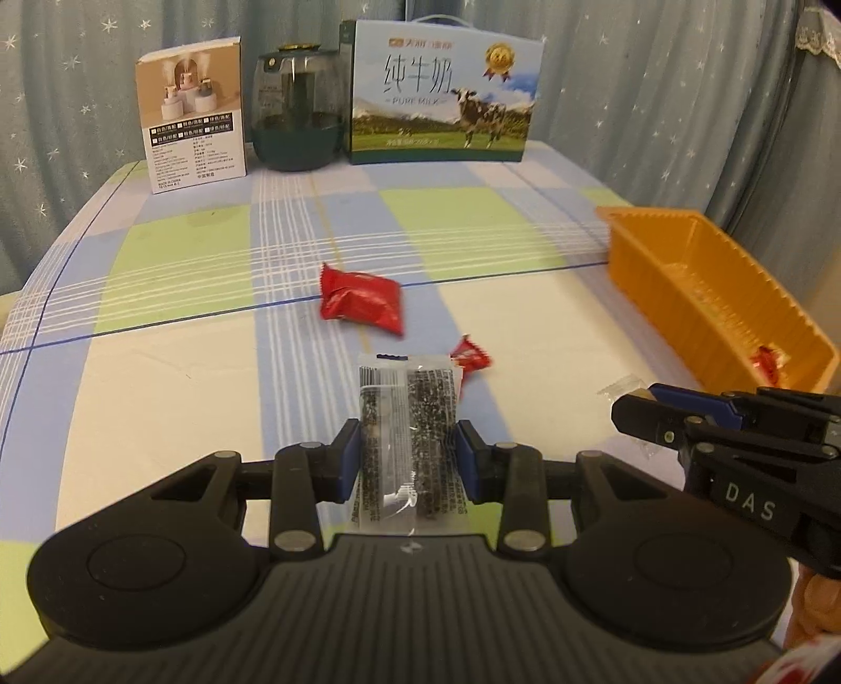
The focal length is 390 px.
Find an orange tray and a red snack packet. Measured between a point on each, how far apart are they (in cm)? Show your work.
Orange tray: at (699, 288), depth ≈ 37.9 cm
Red snack packet: at (360, 298), depth ≈ 26.9 cm
Offset in the image plane ≈ 38.4 cm
Depth offset = 37.9 - 26.9 = 11.0 cm
Distance = sqrt(offset in the image plane^2 + depth offset^2) = sqrt(38.4^2 + 11.0^2) = 39.9 cm
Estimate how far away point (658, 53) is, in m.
0.662
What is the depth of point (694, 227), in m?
0.384
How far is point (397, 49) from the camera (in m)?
0.398
